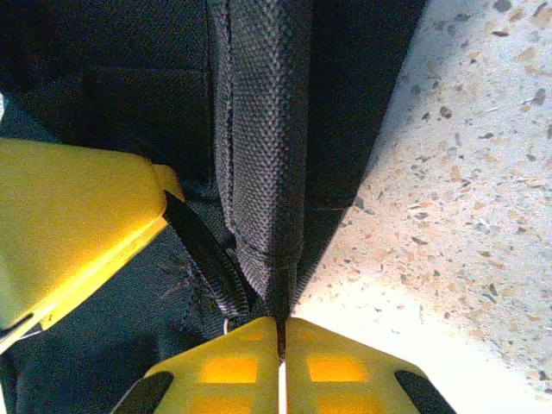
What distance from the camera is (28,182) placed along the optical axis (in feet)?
0.197

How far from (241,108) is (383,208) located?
2.16 inches

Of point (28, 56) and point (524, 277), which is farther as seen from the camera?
point (28, 56)

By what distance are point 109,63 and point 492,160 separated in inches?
4.90

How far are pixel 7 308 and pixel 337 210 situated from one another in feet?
0.285

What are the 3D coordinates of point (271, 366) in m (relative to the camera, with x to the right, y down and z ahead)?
(-0.001, 0.030, 0.065)

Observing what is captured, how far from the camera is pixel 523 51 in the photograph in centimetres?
7.3

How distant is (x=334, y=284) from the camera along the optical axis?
118 millimetres

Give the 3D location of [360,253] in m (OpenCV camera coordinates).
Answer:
(0.027, 0.014, 0.109)

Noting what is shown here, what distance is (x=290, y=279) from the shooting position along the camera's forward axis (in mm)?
82

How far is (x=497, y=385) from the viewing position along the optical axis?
3.43 inches

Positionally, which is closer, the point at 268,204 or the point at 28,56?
the point at 268,204

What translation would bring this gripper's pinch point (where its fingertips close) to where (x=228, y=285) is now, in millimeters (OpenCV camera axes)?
(-16, -13, 6)

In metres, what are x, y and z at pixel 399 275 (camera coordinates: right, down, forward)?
(0.037, 0.020, 0.101)

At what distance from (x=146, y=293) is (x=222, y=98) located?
0.347 ft

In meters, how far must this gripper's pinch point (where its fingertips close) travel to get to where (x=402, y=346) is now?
0.040

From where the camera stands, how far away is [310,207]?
0.345 ft

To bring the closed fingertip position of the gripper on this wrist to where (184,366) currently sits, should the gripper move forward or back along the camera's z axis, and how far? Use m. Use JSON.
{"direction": "back", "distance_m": 0.027}

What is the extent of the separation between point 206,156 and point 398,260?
0.227 feet

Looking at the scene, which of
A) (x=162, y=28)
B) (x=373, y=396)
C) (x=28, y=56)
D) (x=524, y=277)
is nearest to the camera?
(x=373, y=396)

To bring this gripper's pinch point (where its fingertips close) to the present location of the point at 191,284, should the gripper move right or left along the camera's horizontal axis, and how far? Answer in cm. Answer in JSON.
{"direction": "left", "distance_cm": 3.5}

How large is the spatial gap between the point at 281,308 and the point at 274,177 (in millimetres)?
35

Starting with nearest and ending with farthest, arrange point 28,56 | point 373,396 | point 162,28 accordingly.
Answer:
point 373,396 < point 162,28 < point 28,56

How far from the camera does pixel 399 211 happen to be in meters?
0.098

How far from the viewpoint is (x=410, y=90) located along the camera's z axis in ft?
0.297

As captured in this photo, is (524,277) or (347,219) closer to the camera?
(524,277)

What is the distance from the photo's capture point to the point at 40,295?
0.197 ft
